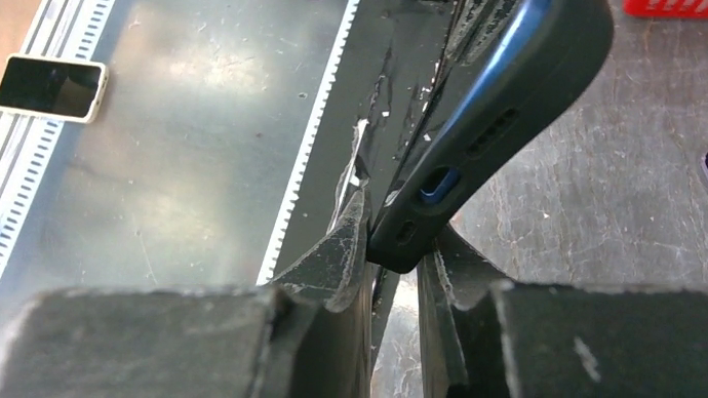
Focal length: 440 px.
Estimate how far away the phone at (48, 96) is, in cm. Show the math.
Physical size ≈ 8.0 cm
Endpoints: (46, 117), (54, 59)
Size in pixels = √((54 - 46)² + (117 - 59)²) = 59 px
Distance = focal length · physical size / size in pixels = 440 · 8.0 / 59 = 59.7 cm
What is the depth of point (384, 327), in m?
0.451
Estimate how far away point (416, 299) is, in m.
0.445
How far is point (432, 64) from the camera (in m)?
0.491
